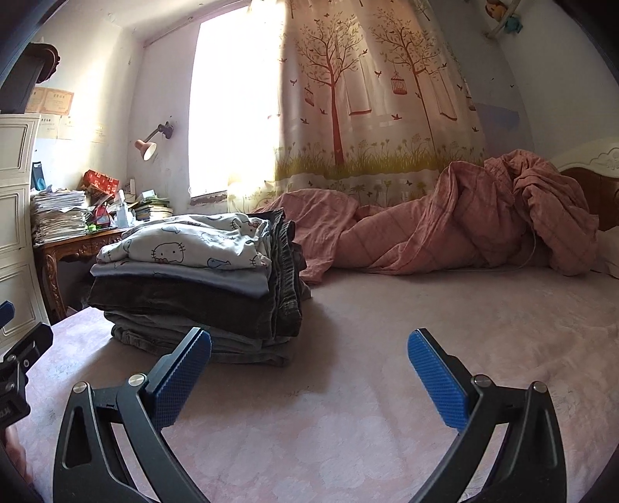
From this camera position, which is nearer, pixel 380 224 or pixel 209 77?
pixel 380 224

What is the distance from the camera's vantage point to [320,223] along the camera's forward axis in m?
0.718

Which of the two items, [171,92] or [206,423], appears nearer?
[206,423]

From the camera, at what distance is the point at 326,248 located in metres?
0.643

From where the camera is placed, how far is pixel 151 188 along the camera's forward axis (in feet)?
4.390

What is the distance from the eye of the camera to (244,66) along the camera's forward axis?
1.036 metres

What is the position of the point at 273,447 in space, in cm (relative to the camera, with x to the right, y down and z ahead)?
(-3.0, 15.5, 15.0)

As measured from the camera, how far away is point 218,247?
11.50 inches

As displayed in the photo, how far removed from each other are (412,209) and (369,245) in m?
0.169

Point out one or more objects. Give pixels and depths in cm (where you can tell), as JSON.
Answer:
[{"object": "rumpled pink quilt", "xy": [464, 224], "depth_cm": 51.1}, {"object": "headboard", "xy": [596, 186]}]

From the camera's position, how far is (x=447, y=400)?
6.4 centimetres

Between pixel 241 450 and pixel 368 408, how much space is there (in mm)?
121

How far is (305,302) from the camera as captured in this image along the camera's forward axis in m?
0.465

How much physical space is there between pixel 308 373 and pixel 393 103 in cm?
114.5

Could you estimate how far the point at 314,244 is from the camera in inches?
26.01

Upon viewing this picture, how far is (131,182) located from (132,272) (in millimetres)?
1620

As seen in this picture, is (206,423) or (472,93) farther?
(472,93)

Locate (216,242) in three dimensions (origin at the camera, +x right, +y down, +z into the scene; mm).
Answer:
(-127, -24, 306)
